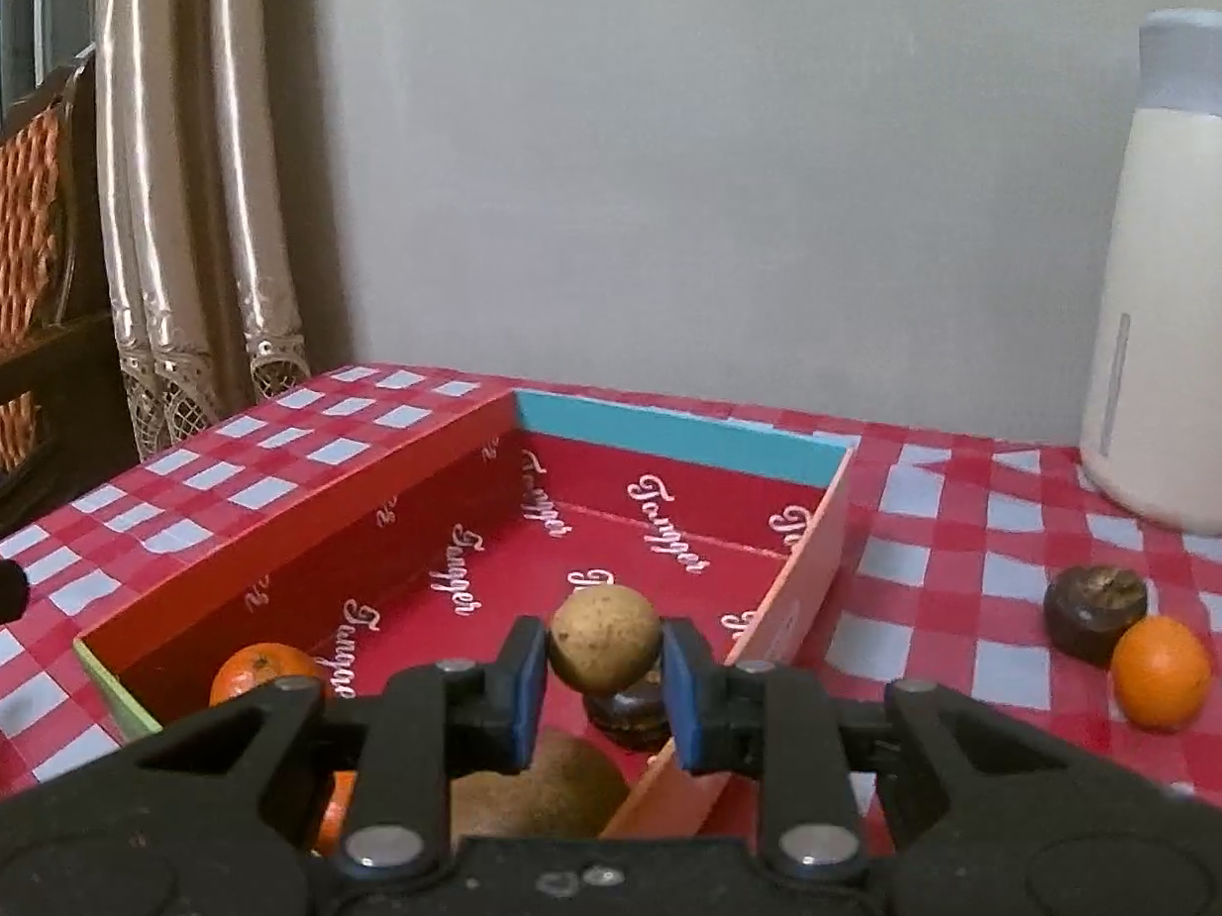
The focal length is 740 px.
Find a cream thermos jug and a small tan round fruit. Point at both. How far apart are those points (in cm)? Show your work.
Cream thermos jug: at (1203, 331), depth ≈ 26.1 cm
Small tan round fruit: at (603, 630), depth ≈ 12.8 cm
Offset in the image plane ≈ 29.9 cm
Depth offset = 26.1 − 12.8 = 13.3 cm
Total distance = √(offset in the image plane² + depth offset²) = √(29.9² + 13.3²) = 32.7 cm
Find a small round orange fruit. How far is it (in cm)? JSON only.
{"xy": [1159, 661], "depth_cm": 18.3}
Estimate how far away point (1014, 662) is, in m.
0.24
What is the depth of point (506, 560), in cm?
32.1
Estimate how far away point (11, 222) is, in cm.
69.0
